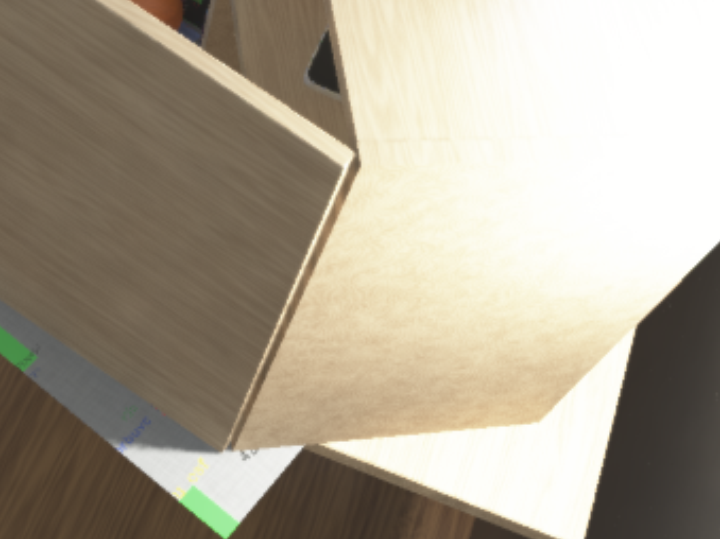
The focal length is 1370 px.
Query: Figure out the depth difference between the spot at 9,155 and the closer spot at 126,54
Measure in feet.
Result: Roughly 0.6 ft
Query: The spot at 166,404 closer than 3 ft to the lens?
Result: No
Query: Could you check if the spot at 41,310 is closer to the camera than 2 ft?
Result: No
Query: For the log: distance between the spot at 9,155 and the spot at 461,406, in feet?
Result: Roughly 1.5 ft
Query: Camera-to-spot at 300,461 range, in feet?
Result: Roughly 7.5 ft
Query: Tell me the distance from the viewpoint to the spot at 183,421. Measure in feet.
Result: Roughly 4.1 ft
